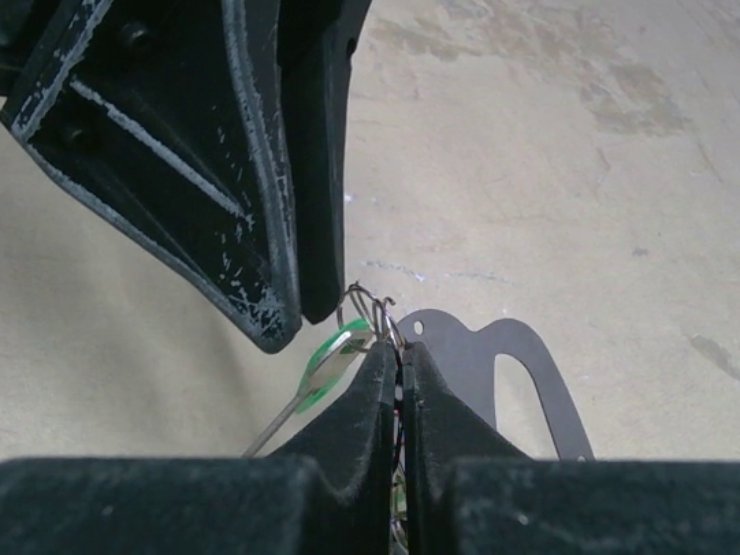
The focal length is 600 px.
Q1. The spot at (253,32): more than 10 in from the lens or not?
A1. no

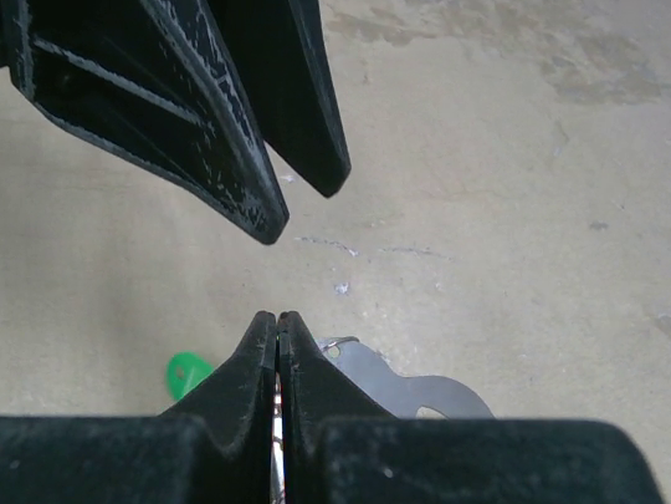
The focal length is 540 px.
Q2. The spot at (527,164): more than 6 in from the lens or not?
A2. yes

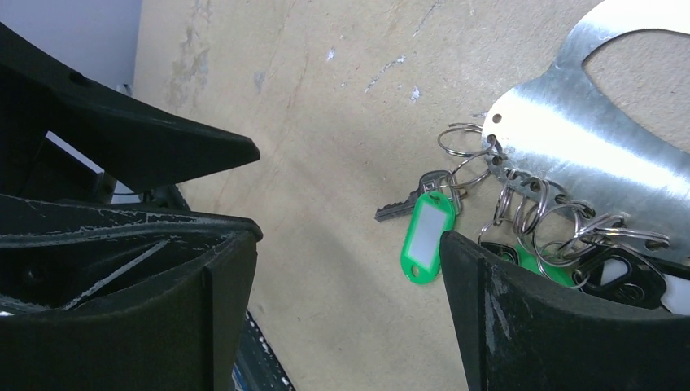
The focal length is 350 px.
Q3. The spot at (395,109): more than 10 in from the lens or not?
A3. no

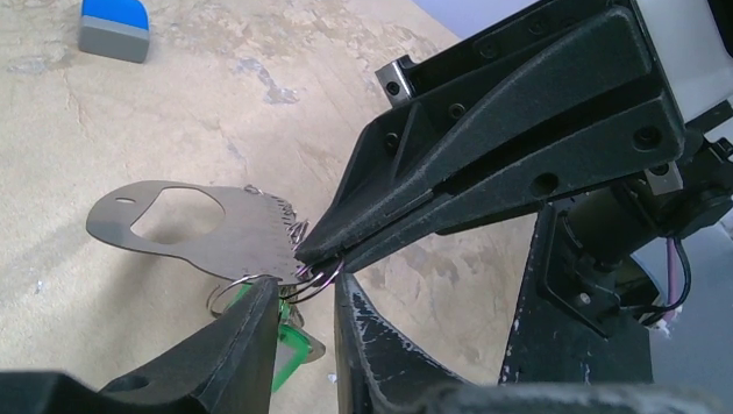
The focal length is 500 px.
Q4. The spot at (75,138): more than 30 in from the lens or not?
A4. no

